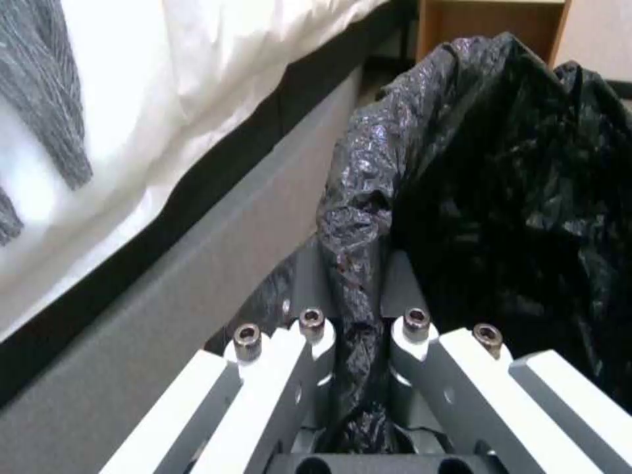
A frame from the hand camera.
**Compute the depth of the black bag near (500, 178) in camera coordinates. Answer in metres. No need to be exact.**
0.18 m

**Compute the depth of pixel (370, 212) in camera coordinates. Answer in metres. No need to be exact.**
0.12 m

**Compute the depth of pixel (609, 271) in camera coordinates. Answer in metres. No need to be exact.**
0.18 m

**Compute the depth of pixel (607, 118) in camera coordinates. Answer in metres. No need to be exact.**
0.16 m

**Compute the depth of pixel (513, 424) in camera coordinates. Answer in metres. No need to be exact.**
0.07 m

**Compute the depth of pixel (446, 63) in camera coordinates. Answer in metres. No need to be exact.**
0.15 m

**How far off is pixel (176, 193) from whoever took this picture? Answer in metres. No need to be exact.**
0.41 m

